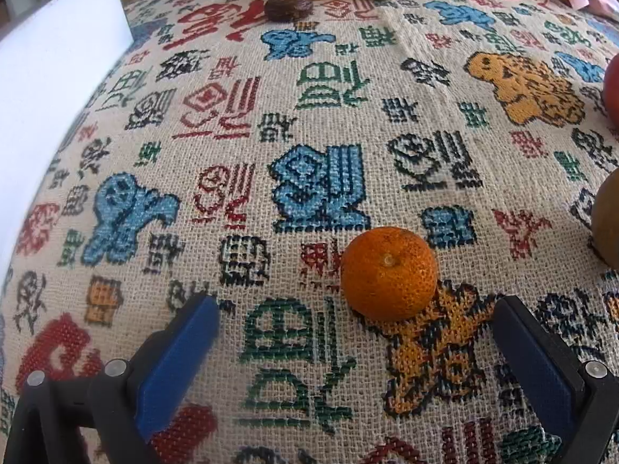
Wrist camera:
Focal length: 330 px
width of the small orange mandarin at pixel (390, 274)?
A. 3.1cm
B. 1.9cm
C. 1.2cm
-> A
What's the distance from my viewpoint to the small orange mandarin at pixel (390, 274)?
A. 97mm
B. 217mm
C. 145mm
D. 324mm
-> A
